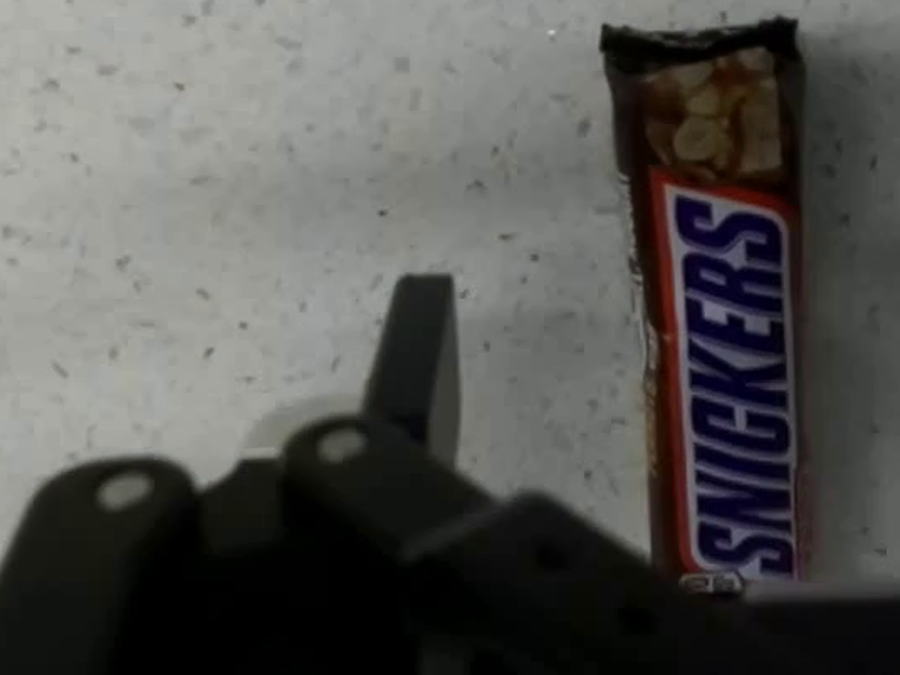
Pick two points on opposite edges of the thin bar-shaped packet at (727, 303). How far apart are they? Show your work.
True size ≈ 2.8 cm
Opposite edges: (641, 312), (801, 296)
Size in the image = √((801 - 641)² + (312 - 296)²) = 161 px
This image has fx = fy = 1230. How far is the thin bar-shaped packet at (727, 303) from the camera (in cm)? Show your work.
Depth = focal length × true size / size in the image = 1230 × 2.8 / 161 = 21.4 cm
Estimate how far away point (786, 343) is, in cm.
21.5
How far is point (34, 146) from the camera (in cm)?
22.4
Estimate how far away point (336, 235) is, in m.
0.23
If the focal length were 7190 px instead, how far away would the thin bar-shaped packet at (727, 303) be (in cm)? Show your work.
Depth = focal length × true size / size in the image = 7190 × 2.8 / 161 = 125.0 cm
